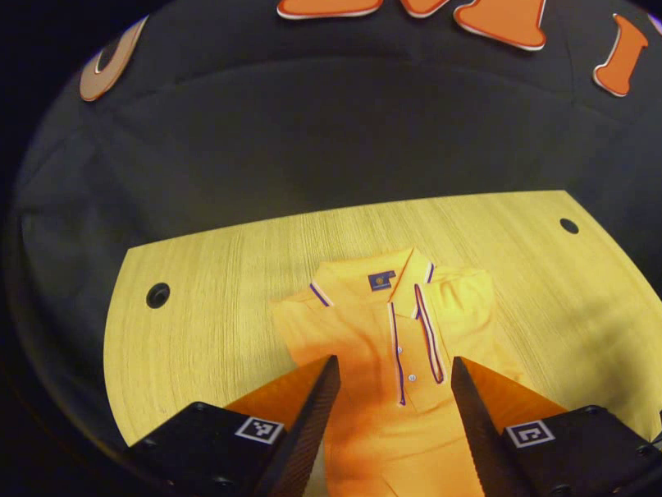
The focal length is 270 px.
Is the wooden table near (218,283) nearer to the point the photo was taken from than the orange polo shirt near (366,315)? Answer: no
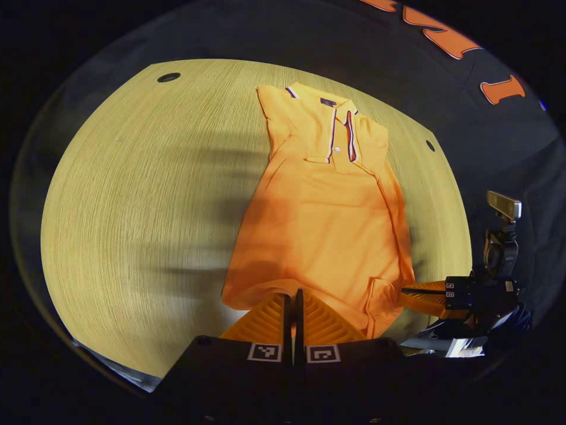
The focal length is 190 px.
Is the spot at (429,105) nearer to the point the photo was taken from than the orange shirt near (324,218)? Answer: no
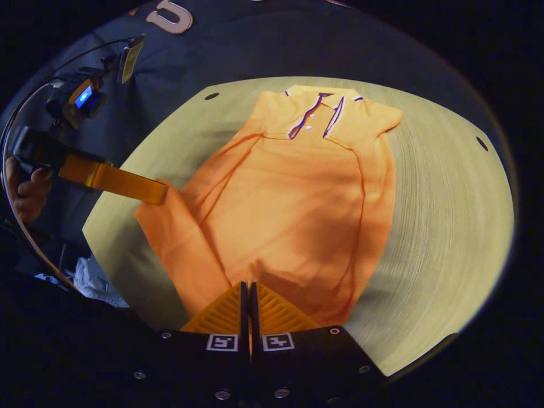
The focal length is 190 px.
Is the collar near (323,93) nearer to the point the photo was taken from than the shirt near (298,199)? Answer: no
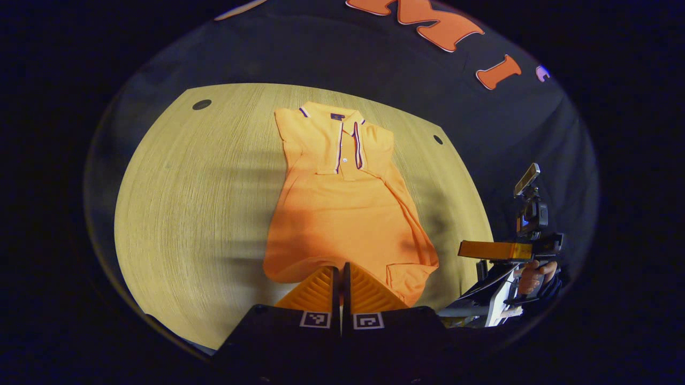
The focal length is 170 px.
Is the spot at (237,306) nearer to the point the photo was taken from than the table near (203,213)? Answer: yes
